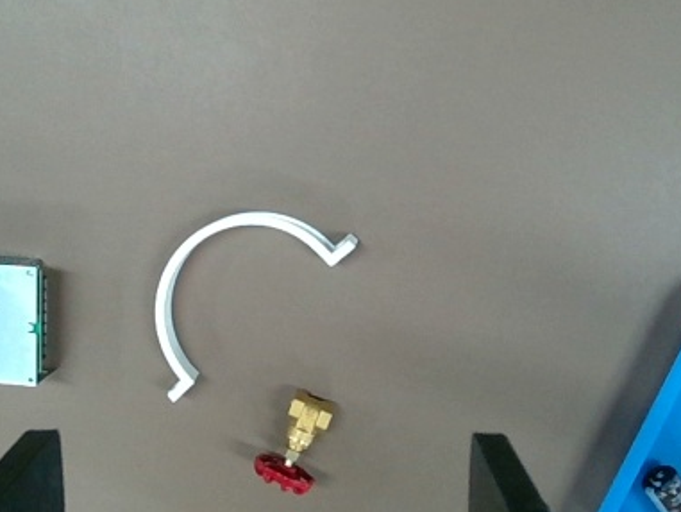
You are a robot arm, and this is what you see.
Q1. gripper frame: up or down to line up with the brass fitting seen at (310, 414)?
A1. Shift down.

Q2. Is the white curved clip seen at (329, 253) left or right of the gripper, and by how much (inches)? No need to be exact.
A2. Roughly 1 inch to the right.

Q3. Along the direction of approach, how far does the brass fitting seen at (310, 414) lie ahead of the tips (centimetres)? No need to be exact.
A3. It's 38 centimetres.

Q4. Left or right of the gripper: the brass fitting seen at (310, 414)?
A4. My answer: right.

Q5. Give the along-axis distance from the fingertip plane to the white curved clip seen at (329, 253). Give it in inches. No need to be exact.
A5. 15 inches along the approach axis.

